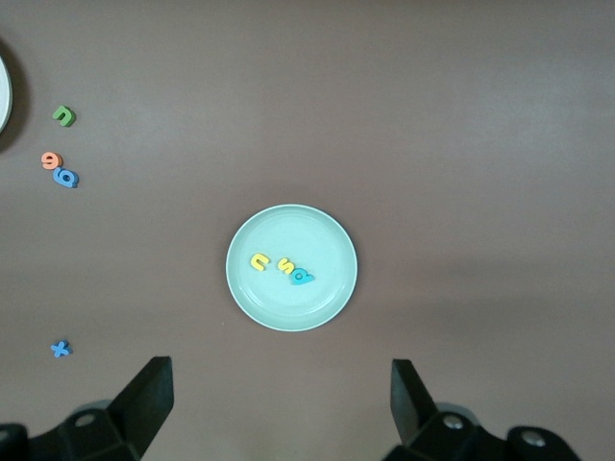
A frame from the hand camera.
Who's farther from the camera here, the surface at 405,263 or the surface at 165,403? That would be the surface at 405,263.
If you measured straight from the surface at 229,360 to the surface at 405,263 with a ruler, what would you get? That's roughly 329mm.
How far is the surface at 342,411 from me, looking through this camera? About 625mm from the camera.
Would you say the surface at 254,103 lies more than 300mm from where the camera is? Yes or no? yes
